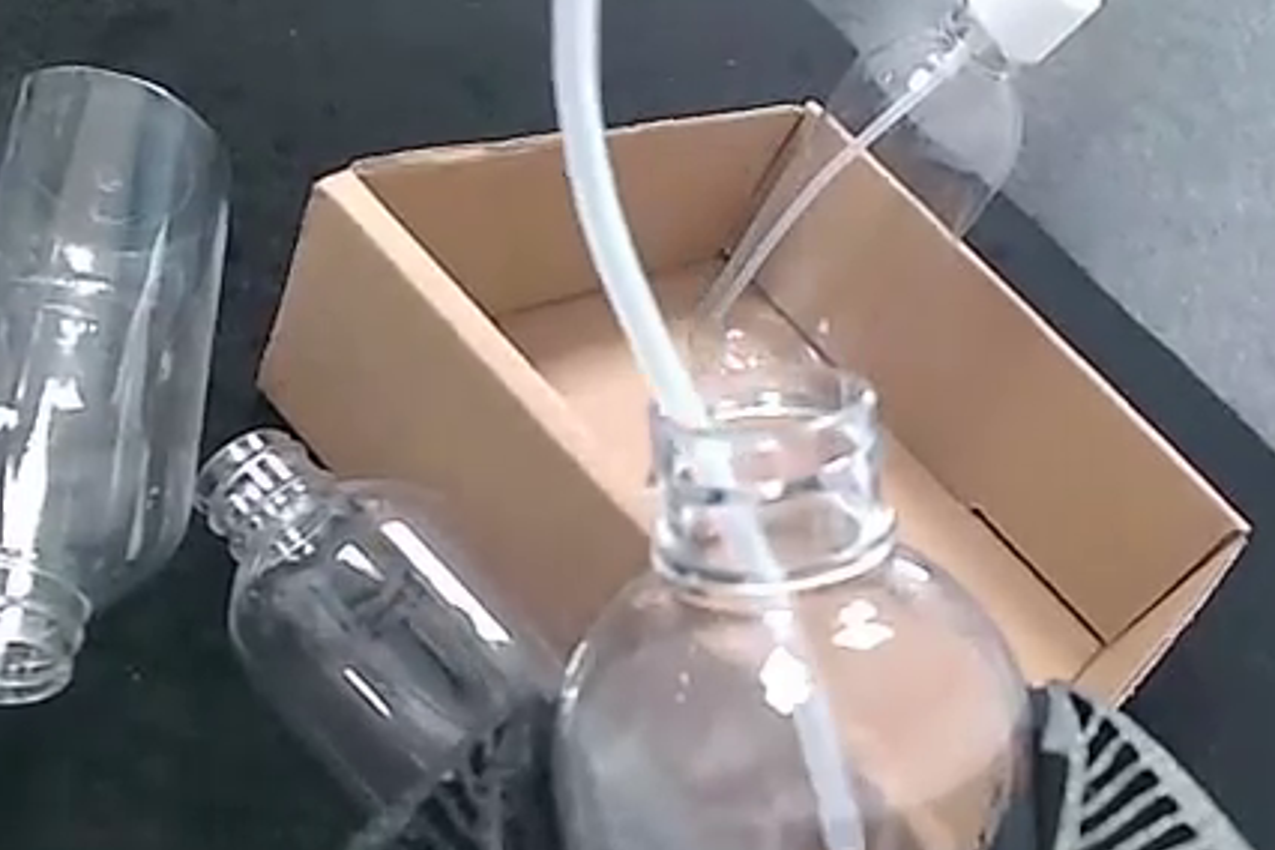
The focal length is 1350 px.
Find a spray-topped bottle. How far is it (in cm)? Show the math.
Pixel: (932, 100)
Edge pixels: (860, 56), (1010, 170)
Size in the image = √((1010 - 860)² + (170 - 56)²) = 188 px
True size ≈ 4.2 cm
Depth = focal length × true size / size in the image = 1350 × 4.2 / 188 = 30.2 cm
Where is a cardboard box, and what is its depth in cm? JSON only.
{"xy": [444, 360], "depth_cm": 22.5}
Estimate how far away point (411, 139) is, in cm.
33.0
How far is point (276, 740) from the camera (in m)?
0.214
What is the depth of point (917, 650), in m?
0.124
